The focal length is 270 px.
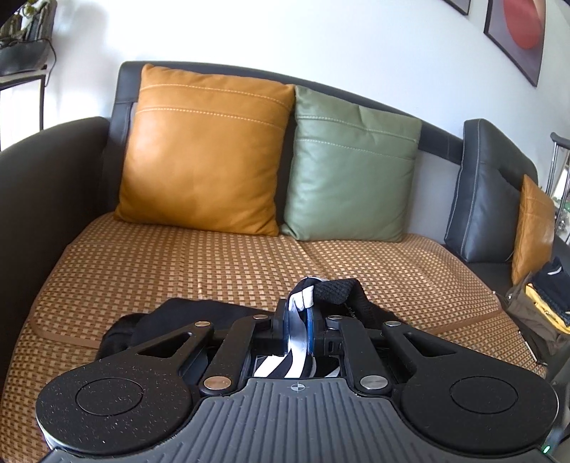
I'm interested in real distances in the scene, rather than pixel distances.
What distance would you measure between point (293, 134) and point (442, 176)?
0.641 meters

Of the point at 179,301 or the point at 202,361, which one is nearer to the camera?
the point at 202,361

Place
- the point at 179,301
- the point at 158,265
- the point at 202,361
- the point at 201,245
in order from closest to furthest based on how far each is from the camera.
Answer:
the point at 202,361
the point at 179,301
the point at 158,265
the point at 201,245

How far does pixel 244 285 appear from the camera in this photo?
491mm

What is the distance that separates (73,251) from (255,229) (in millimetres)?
457

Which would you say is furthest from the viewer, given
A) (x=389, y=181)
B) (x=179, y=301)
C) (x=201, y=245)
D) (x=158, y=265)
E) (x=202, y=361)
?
(x=389, y=181)

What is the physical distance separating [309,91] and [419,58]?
0.522m

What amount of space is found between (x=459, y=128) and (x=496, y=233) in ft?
1.517

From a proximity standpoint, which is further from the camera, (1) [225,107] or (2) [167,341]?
(1) [225,107]

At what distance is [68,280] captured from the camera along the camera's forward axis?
0.366 meters

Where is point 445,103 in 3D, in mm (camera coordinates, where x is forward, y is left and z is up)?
(848, -619, 540)

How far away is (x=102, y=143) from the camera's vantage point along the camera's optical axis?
1.979 feet

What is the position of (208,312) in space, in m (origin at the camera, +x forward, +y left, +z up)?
(0.295, 0.098, -0.088)

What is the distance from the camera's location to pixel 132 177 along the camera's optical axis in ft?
1.814

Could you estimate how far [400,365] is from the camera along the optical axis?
0.071 m

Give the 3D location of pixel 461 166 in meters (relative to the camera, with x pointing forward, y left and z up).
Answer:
(0.908, -0.690, 0.289)

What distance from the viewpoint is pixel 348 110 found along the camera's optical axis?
65.9 cm

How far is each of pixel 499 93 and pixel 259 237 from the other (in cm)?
130.6

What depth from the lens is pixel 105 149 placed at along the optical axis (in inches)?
24.08

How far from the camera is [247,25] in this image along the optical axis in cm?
61.3

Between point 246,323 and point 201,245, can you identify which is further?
point 201,245

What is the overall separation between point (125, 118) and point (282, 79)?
0.481 meters

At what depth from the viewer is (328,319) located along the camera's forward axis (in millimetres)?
105
